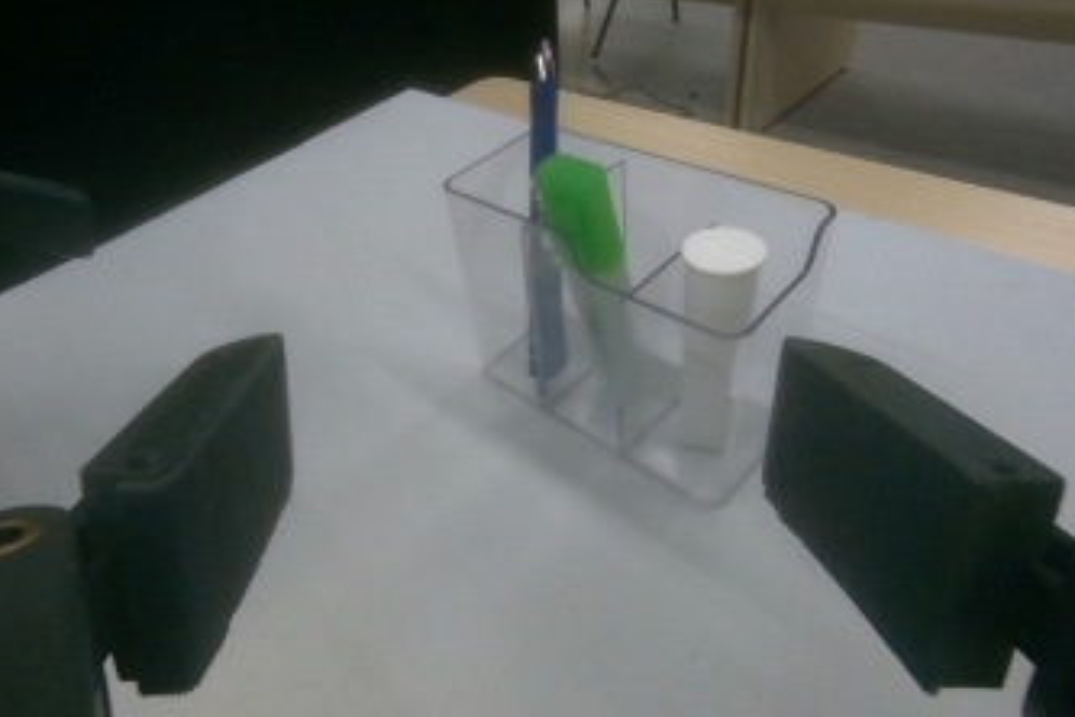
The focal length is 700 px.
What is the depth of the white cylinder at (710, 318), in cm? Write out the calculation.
Real size ≈ 7.0 cm
Opposite edges: (687, 432), (729, 230)
Apparent size = √((729 - 687)² + (432 - 230)²) = 206 px
Distance from the camera = focal length × real size / apparent size = 700 × 7.0 / 206 = 23.8 cm
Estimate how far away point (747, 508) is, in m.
0.260
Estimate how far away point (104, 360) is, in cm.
38.7
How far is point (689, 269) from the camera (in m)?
0.229
